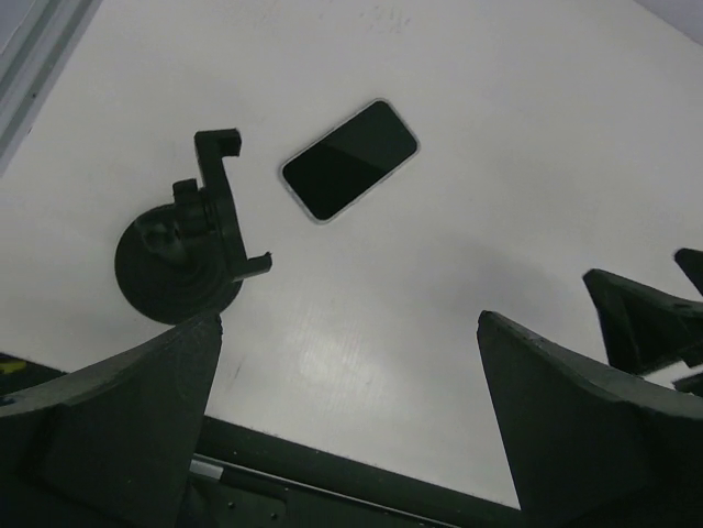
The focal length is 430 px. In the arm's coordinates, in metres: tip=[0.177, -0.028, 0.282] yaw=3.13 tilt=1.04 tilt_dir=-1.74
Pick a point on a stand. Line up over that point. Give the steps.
Stand: at (193, 242)
Spot straight below the gripper: (277, 325)
Gap right in the picture ≈ -0.061 m
Gap up in the picture ≈ 0.041 m
Picture right, in the arm's axes = (cos(yaw), sin(yaw)) = (cos(3.13), sin(3.13)) = (-1.000, 0.012)
Picture up, in the arm's axes = (-sin(yaw), cos(yaw)) = (-0.012, -1.000)
Move = gap right × picture right + gap up × picture up = -0.061 × (-1.000, 0.012) + 0.041 × (-0.012, -1.000) = (0.061, -0.042) m
Target = tip + move = (0.177, -0.028) + (0.061, -0.042) = (0.238, -0.070) m
Distance to move = √(0.061² + (-0.042)²) = 0.074 m
Lined up before the move (within 0.02 m)? 0.074 ≥ 0.02, so no
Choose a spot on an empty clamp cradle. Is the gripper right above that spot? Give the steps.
Empty clamp cradle: at (225, 209)
Spot straight below the gripper: (277, 325)
Gap right in the picture ≈ -0.046 m
Gap up in the picture ≈ 0.054 m
Picture right, in the arm's axes = (cos(yaw), sin(yaw)) = (cos(3.13), sin(3.13)) = (-1.000, 0.012)
Picture up, in the arm's axes = (-sin(yaw), cos(yaw)) = (-0.012, -1.000)
Move = gap right × picture right + gap up × picture up = -0.046 × (-1.000, 0.012) + 0.054 × (-0.012, -1.000) = (0.045, -0.055) m
Target = tip + move = (0.177, -0.028) + (0.045, -0.055) = (0.222, -0.083) m
Distance to move = √(0.045² + (-0.055)²) = 0.071 m
Lined up (within 0.02 m)? 0.071 ≥ 0.02, so no
